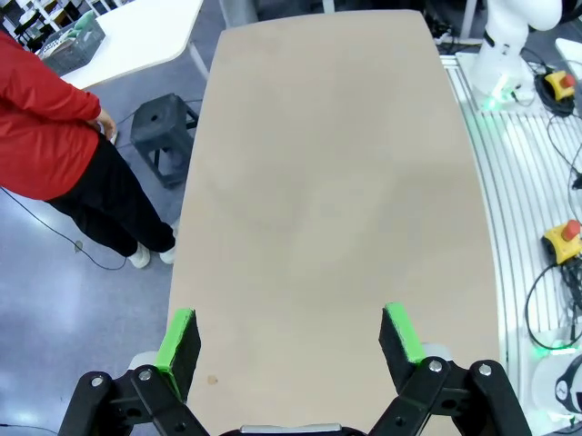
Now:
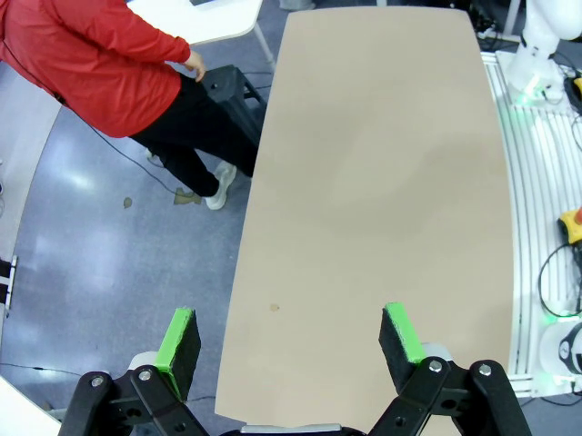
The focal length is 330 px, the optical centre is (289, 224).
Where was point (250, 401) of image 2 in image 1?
out of view
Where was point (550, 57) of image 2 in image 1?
[520, 53]
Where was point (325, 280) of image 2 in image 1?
[269, 345]
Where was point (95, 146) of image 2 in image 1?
hidden
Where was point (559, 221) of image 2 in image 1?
[544, 239]
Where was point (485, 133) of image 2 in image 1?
[451, 149]
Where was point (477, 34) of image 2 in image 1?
[434, 38]
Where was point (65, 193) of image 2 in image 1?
[18, 236]
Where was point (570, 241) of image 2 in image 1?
[558, 261]
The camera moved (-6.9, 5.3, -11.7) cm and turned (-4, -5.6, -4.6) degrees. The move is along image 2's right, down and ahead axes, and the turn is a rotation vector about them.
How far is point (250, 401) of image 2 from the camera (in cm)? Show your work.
Match in image 1: out of view, so can't triangulate
Estimated depth ≈ 62.0 cm
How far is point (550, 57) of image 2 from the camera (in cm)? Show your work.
Match in image 1: (520, 53)
Lens distortion: too large to triangulate
Estimated depth ≈ 63.7 cm
